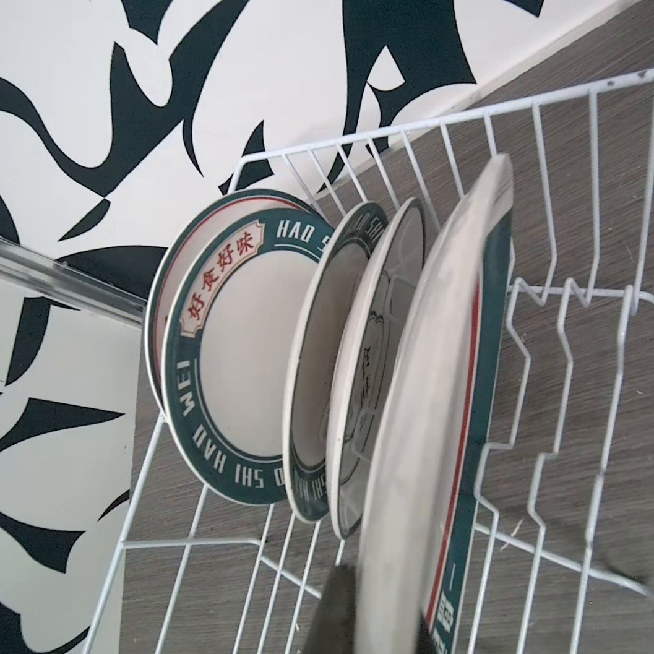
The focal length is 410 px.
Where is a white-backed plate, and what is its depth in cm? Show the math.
Location: (240, 295)
Edges: (212, 488), (260, 212)
Size in the image = sqrt((260 - 212)**2 + (488 - 212)**2) = 280 px
Actual size ~ 14.8 cm
Depth = focal length * actual size / size in the image = 410 * 14.8 / 280 = 21.7 cm
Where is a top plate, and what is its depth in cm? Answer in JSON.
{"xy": [232, 207], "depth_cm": 23.4}
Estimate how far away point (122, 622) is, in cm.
43.5
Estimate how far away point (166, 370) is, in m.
0.207
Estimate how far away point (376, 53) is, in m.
0.372
